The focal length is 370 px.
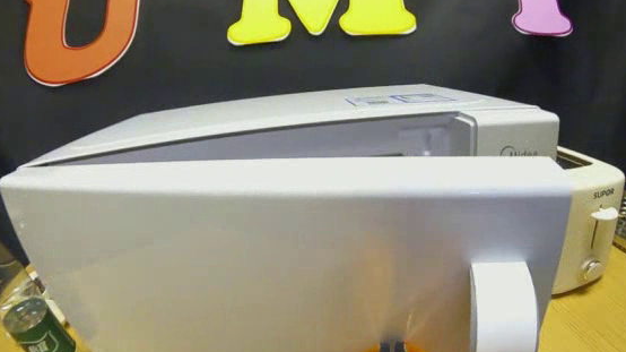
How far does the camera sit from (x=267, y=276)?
5.55 inches

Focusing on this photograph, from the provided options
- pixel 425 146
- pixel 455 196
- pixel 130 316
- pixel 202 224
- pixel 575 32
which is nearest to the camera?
pixel 455 196

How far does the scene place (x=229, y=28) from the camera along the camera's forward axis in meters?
0.612

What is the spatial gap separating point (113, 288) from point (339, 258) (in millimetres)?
133

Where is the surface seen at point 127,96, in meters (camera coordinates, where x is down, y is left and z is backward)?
(-0.166, 0.358, -0.602)

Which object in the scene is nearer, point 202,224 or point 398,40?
point 202,224

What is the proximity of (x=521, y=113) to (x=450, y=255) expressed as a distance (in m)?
0.153

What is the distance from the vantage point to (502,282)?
111mm

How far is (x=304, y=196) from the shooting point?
0.410ft

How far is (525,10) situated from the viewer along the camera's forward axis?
0.621 m

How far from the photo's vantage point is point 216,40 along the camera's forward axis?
2.012ft

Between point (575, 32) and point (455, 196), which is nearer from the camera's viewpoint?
point (455, 196)

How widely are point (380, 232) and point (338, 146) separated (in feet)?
0.384

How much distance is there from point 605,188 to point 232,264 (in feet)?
1.179

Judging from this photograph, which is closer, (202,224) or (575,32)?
(202,224)

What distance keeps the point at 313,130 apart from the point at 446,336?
6.15 inches

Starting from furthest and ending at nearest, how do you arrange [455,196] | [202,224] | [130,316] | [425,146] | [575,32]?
1. [575,32]
2. [425,146]
3. [130,316]
4. [202,224]
5. [455,196]

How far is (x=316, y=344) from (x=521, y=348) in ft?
0.299

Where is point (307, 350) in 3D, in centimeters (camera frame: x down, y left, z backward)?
(9.3, 0.7, -15.4)

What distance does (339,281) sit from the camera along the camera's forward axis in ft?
0.441

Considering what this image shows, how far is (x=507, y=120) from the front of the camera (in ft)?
0.677

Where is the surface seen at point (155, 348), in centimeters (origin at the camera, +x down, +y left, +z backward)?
(11.4, 10.5, -18.5)

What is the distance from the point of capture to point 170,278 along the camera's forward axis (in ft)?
0.507
